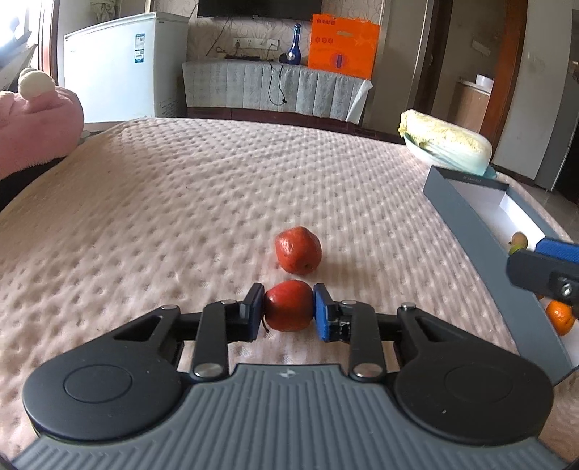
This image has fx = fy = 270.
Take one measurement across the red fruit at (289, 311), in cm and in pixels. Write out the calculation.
True size ~ 2.8 cm
Endpoints: (289, 280), (289, 331)
Size in pixels = 331 - 280 = 51 px
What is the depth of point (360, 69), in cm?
144.4
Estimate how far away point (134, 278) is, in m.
0.174
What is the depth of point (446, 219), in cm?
28.6
